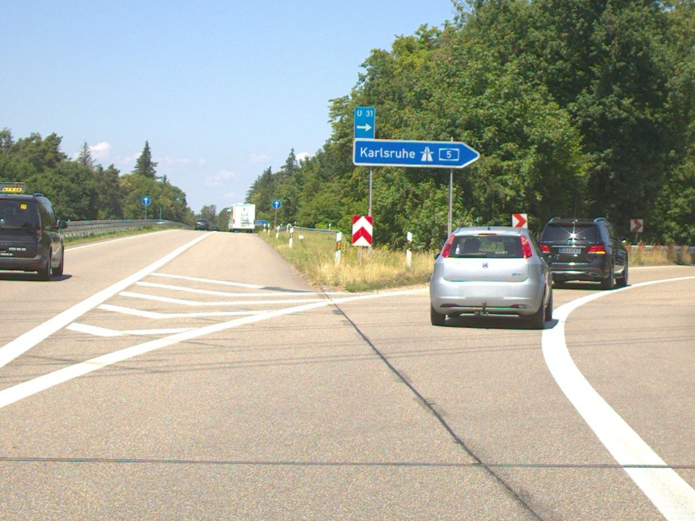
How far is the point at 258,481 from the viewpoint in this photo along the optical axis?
35.0ft

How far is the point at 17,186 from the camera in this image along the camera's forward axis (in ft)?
126

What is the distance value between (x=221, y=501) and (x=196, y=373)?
783 cm

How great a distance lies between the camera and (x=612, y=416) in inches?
577

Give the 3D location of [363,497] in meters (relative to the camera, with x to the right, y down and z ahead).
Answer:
(0.09, 1.29, 10.13)

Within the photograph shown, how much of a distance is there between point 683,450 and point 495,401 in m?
3.33

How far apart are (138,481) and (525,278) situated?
15499 mm

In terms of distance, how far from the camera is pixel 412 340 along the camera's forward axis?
2302cm

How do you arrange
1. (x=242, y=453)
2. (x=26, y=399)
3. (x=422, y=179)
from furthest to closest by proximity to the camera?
1. (x=422, y=179)
2. (x=26, y=399)
3. (x=242, y=453)

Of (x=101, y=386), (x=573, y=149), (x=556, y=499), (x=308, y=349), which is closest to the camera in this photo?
(x=556, y=499)

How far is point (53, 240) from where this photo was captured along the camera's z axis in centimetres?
3680

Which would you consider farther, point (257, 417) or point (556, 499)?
point (257, 417)

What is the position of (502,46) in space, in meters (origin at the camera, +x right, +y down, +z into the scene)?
(6.42, -8.81, 75.95)

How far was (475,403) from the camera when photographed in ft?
50.8

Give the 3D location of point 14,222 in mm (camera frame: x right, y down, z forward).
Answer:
(-6605, -751, 36590)

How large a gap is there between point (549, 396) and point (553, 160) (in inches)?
2012

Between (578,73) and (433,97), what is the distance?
917 cm

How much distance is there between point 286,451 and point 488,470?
4.94 ft

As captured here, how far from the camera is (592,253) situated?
43.6 metres

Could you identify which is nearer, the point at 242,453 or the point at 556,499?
the point at 556,499

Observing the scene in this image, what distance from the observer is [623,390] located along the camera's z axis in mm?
17014

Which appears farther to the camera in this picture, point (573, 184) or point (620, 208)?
point (620, 208)

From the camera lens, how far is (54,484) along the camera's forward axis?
34.1 ft
